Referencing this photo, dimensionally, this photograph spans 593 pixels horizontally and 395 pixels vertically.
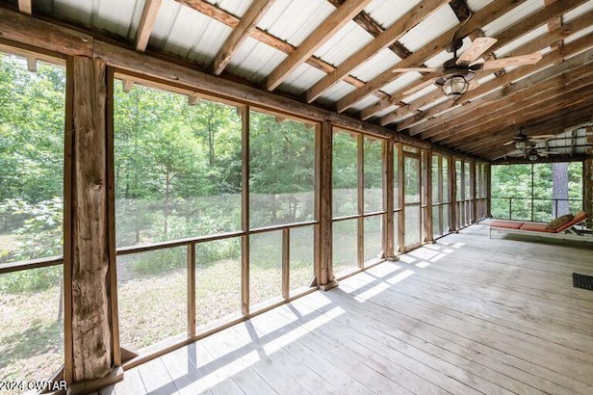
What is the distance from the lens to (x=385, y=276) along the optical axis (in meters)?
4.60

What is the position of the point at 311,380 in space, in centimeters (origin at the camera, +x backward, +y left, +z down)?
(-216, -12, 150)

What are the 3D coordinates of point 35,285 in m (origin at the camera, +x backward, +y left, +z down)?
(-1.96, 1.95, 0.66)

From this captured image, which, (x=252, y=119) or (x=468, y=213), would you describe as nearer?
(x=252, y=119)

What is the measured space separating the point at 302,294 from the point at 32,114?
11.2ft

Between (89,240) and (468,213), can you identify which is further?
(468,213)

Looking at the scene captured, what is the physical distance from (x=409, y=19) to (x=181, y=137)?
2.72m

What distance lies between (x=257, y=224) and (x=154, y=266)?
4.02 feet

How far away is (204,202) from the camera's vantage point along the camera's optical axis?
9.93 ft

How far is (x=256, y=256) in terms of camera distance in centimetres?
333

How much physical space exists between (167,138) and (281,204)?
1.67m

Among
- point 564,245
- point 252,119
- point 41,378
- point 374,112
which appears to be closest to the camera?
point 41,378

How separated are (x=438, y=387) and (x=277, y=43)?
3.30m

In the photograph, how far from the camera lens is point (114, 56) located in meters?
2.12

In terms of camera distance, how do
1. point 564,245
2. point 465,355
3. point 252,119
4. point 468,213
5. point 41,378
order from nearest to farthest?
point 41,378, point 465,355, point 252,119, point 564,245, point 468,213

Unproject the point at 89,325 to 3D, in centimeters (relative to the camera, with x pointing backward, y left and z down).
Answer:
(-207, 164, 101)

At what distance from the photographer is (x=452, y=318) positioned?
312 cm

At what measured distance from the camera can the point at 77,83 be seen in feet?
6.54

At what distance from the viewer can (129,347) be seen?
2395 mm

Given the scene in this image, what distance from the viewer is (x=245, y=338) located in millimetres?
2761

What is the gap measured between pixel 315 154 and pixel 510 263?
4.65 meters

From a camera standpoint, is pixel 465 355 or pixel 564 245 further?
pixel 564 245

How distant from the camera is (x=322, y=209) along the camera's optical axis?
4.01 metres
